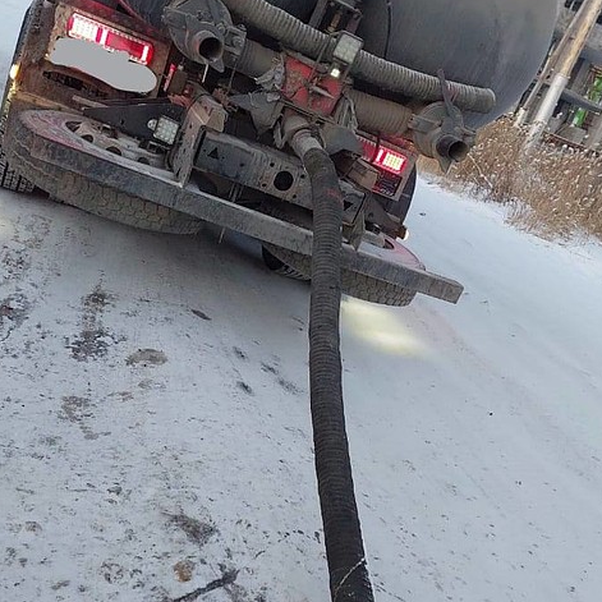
The camera is separated from the point at 437,129 by 4.8 m.
The camera is separated from the truck rear bumper at 196,203 by 4.4 m.
The camera is separated from the corrugated suction hose at 340,527 by 3.0 m.
The camera is separated from the point at 145,68 by 4.8 m.
